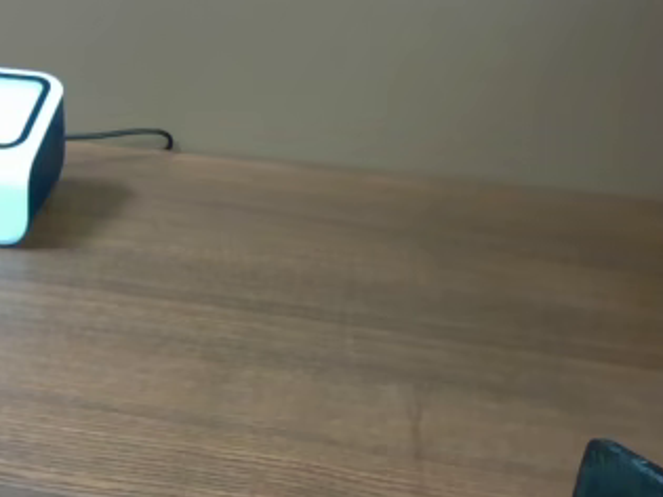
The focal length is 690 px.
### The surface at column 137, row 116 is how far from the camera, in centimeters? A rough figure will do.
61

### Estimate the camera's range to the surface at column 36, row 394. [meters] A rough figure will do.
0.34

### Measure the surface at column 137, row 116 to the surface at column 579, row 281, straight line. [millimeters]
392

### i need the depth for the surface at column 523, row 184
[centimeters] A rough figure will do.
65

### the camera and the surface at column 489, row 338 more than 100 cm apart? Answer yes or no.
no

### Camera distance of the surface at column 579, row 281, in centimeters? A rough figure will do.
51

